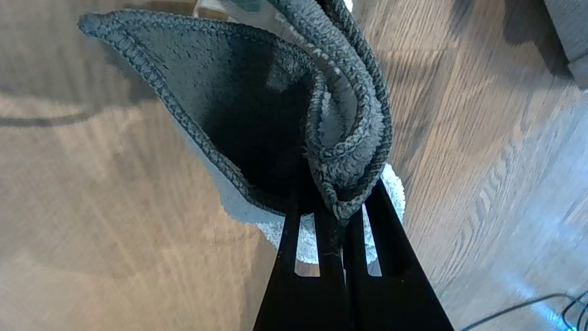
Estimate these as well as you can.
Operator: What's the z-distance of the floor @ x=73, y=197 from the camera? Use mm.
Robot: It's 266 mm away.
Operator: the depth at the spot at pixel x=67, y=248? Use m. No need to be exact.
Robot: 0.29 m, roughly.
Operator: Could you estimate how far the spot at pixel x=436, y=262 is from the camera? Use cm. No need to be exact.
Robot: The depth is 53 cm.
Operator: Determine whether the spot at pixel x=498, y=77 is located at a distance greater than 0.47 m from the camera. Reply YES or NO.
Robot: NO
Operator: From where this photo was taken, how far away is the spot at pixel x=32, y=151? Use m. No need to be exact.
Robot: Close to 0.24 m.
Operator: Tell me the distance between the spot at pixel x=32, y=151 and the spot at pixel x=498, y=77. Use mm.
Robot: They're about 383 mm apart.
